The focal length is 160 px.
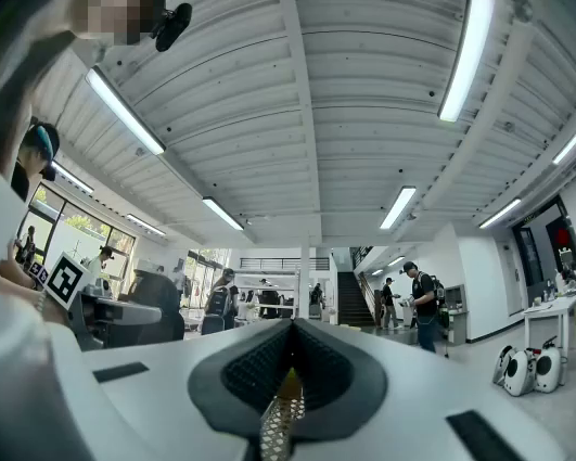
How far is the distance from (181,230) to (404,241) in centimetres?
607.6

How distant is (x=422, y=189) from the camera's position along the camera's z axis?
2254 millimetres

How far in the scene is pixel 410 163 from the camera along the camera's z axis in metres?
1.870

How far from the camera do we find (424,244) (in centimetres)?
379.1

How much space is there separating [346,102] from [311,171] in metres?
0.915

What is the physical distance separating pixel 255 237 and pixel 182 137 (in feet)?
10.400

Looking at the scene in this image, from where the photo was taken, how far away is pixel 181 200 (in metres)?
3.069

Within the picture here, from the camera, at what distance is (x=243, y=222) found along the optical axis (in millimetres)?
3871

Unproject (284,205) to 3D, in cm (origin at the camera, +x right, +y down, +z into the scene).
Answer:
(-6.4, -47.9, 312.2)

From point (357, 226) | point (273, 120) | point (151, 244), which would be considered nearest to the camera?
point (273, 120)

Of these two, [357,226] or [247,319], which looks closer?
[247,319]

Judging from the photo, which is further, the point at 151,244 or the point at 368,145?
the point at 151,244

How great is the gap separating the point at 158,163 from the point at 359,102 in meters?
2.859

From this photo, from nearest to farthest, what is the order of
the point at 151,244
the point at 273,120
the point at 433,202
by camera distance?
1. the point at 273,120
2. the point at 433,202
3. the point at 151,244

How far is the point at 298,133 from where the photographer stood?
5.776 feet

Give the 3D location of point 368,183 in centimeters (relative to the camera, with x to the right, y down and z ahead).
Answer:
(126.3, -75.3, 239.0)

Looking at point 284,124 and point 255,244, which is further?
point 255,244

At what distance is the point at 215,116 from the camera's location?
1575 millimetres

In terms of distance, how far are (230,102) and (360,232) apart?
3783 millimetres

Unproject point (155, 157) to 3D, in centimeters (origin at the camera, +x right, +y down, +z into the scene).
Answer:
(-202.1, -112.6, 203.8)

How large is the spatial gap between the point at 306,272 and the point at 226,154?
311.6 cm

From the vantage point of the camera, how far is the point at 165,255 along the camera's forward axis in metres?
4.958

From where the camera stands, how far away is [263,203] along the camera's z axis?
3121 millimetres
